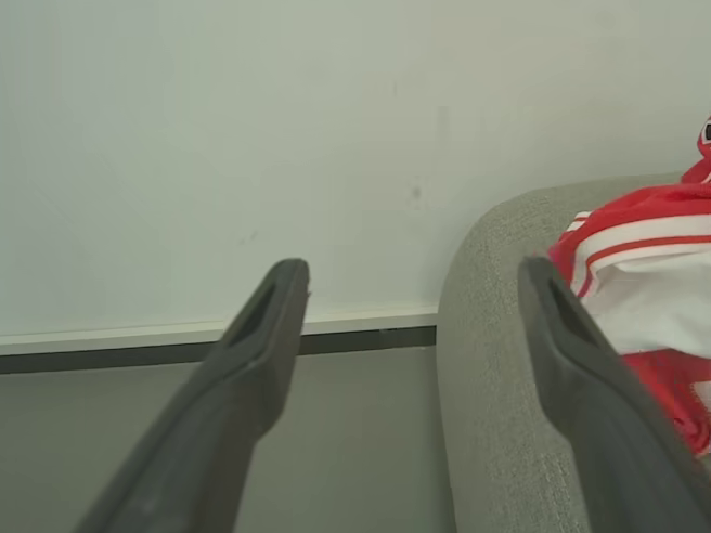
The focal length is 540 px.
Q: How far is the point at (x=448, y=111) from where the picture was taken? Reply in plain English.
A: Along the camera's viewing axis, the point at (x=448, y=111) is 52.3 cm out.
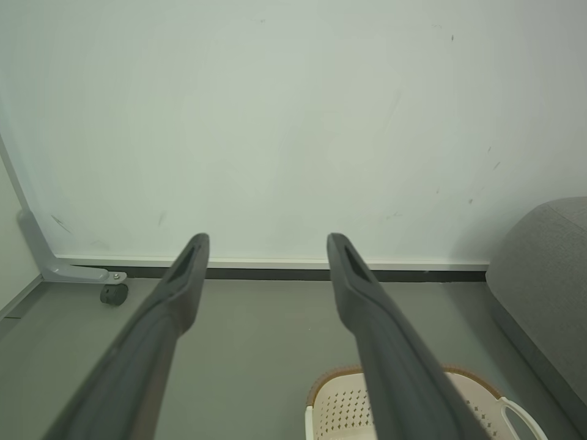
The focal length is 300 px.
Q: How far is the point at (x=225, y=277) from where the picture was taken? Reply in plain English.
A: Along the camera's viewing axis, the point at (x=225, y=277) is 79.4 cm out.
